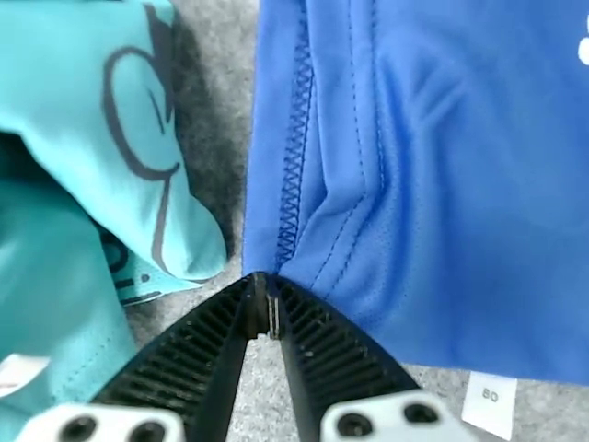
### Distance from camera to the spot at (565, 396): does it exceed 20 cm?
Nope.

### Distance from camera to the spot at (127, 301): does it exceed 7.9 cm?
Yep.

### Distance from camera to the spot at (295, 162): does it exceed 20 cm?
Nope.

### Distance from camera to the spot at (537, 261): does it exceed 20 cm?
Nope.

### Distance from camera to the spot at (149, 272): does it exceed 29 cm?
Nope.

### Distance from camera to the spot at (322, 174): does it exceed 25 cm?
Nope.

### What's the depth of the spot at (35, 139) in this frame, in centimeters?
7.0

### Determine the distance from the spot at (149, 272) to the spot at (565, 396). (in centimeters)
14.5

